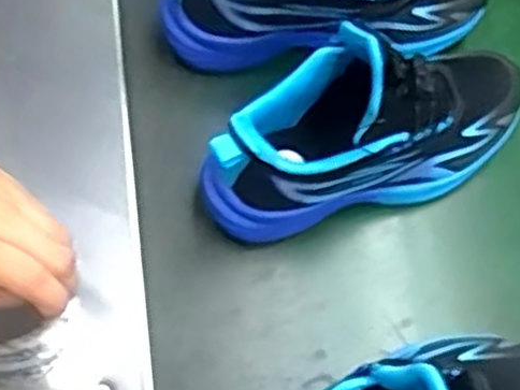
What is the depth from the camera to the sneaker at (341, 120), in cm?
53.2
